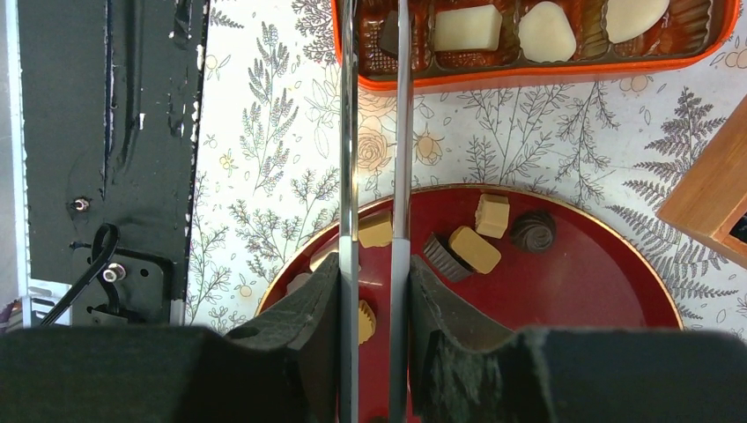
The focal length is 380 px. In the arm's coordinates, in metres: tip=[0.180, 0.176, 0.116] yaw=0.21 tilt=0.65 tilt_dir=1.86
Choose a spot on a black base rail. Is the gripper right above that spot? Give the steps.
Black base rail: at (105, 132)
Going straight down, the gripper lands at: (385, 212)
Offset right in the image ≈ -0.190 m
Offset up in the image ≈ 0.050 m
Image right, in the arm's axes = (cos(yaw), sin(yaw)) = (cos(0.21), sin(0.21)) = (0.978, 0.208)
Image up, in the arm's axes = (-sin(yaw), cos(yaw)) = (-0.208, 0.978)
Move = offset right · image right + offset up · image up = -0.190 · (0.978, 0.208) + 0.050 · (-0.208, 0.978) = (-0.196, 0.009) m
New position = tip + move = (0.180, 0.176) + (-0.196, 0.009) = (-0.016, 0.185) m
Distance to move = √((-0.196)² + 0.009²) = 0.196 m
Lined up (within 0.02 m)? 0.196 ≥ 0.02, so no
